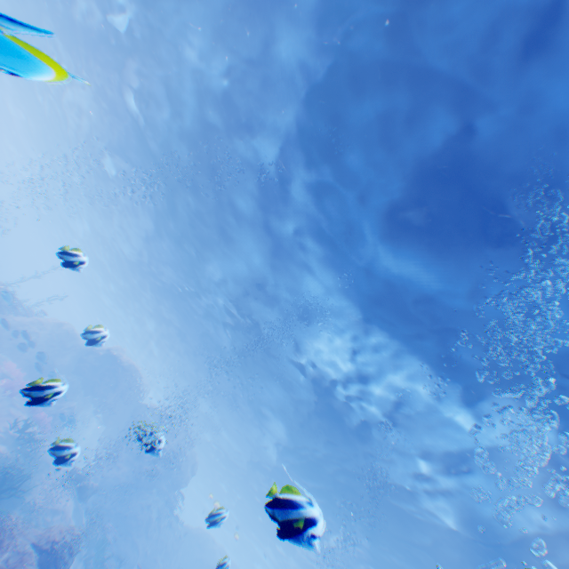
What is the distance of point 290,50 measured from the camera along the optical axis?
930cm

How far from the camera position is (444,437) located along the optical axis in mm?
11180

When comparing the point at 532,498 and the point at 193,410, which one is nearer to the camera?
the point at 532,498

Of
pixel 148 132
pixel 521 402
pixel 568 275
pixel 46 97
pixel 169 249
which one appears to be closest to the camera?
pixel 568 275

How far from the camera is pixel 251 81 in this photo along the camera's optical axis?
10.7 metres

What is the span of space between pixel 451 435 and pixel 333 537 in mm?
16853

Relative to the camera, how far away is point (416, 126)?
25.7ft

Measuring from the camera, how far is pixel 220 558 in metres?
6.33

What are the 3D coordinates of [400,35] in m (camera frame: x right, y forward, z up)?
(2.97, 7.29, 6.39)

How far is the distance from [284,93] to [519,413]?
13.2m

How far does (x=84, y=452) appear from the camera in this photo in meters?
31.3

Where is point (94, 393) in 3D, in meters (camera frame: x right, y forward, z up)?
(-15.20, 22.78, -8.72)

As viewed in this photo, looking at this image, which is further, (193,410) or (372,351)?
(193,410)

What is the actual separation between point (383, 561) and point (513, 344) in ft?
60.0

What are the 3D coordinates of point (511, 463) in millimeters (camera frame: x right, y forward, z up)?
(7803, 9773, -6154)

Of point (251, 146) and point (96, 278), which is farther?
point (96, 278)

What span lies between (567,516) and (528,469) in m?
1.74

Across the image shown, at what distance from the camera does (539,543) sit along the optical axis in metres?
10.2

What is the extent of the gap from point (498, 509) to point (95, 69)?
30.6 metres

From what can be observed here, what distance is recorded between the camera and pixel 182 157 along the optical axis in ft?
50.6

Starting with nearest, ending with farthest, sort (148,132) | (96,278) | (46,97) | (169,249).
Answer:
(148,132) → (169,249) → (46,97) → (96,278)

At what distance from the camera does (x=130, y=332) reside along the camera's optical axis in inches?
1506

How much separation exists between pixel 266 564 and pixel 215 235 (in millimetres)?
45992
